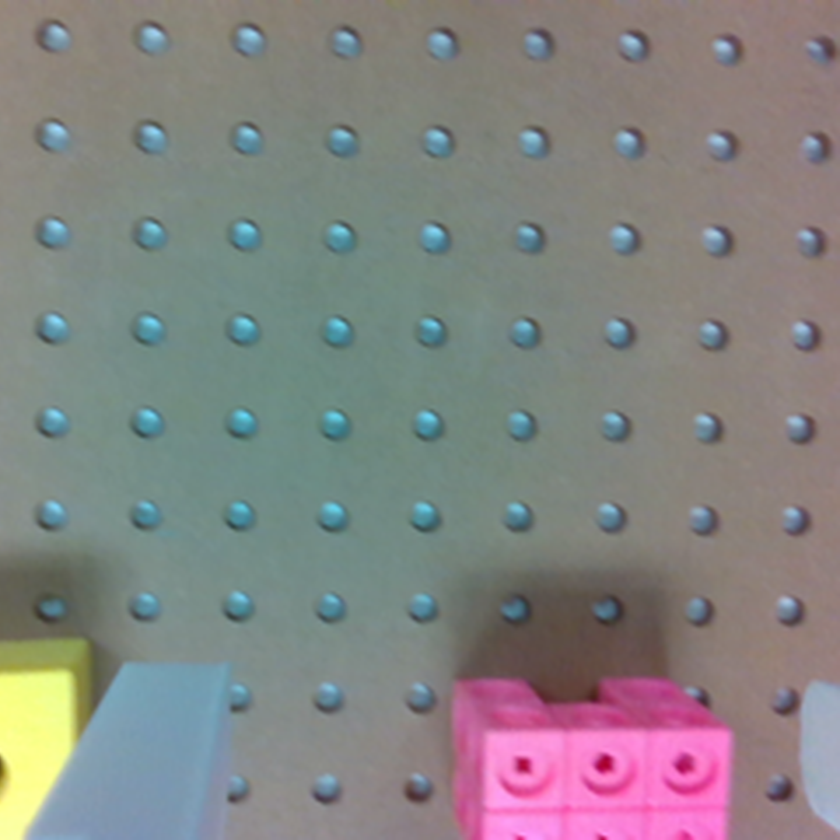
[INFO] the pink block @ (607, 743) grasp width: 0.7in
